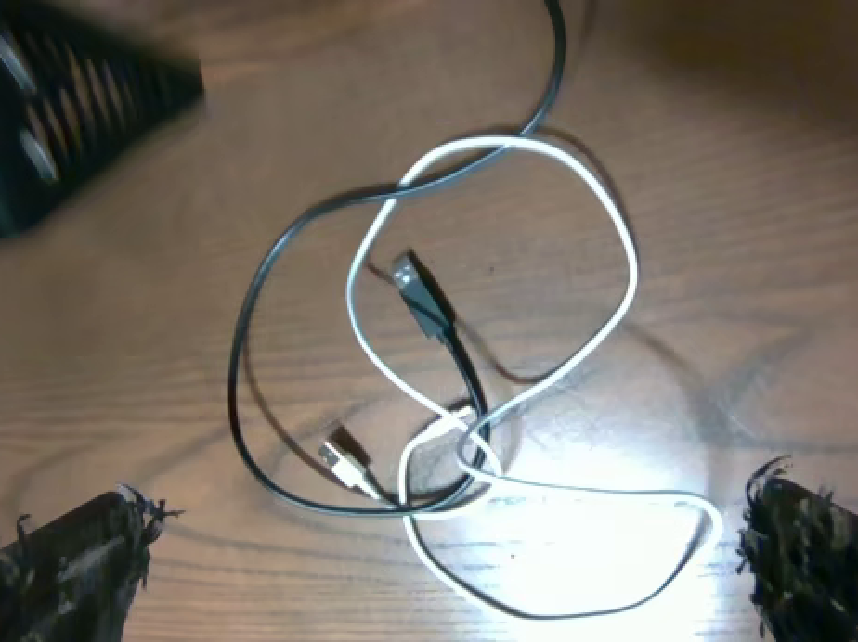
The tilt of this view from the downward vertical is 21°.
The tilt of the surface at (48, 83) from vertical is 1°.
